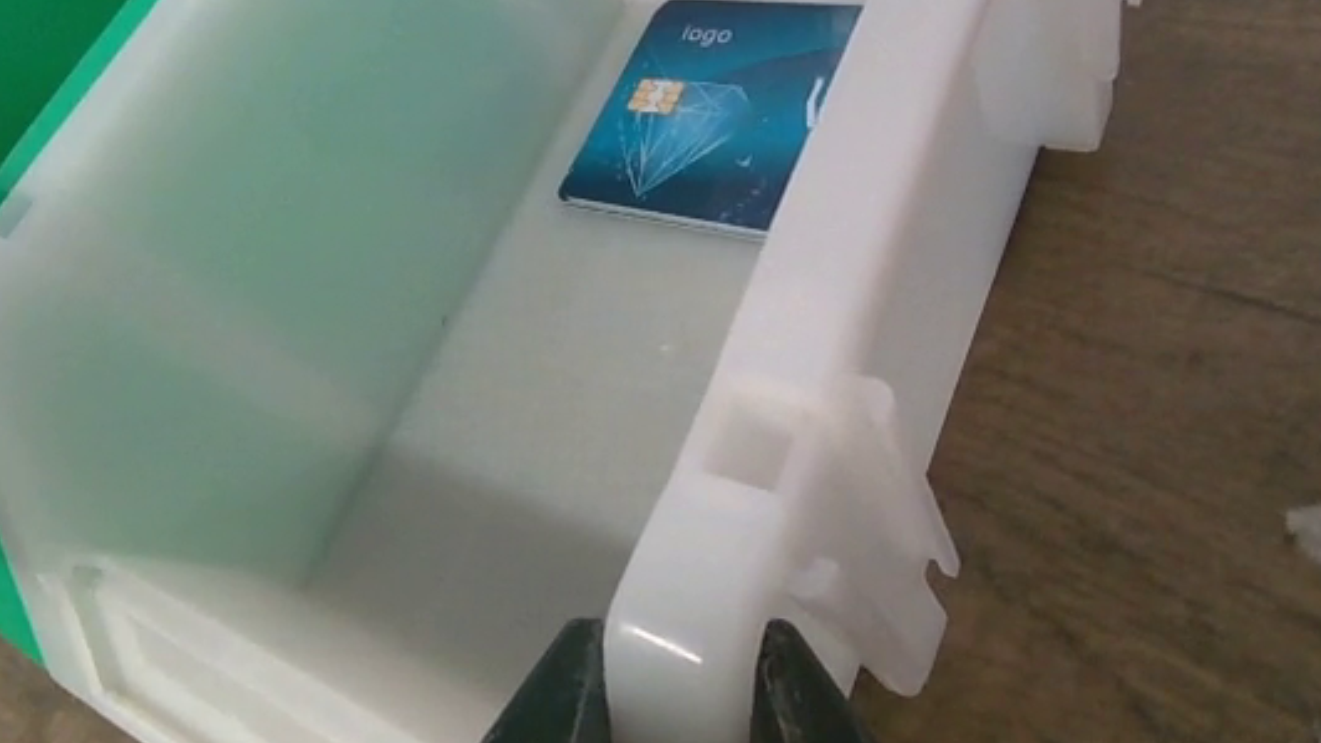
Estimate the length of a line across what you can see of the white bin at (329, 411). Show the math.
Real size ≈ 13.2 cm
Edges: (85, 97), (955, 375)
Size in the image = √((955 - 85)² + (375 - 97)²) = 913 px
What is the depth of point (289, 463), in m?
0.167
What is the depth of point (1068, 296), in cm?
15.2
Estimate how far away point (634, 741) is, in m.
0.079
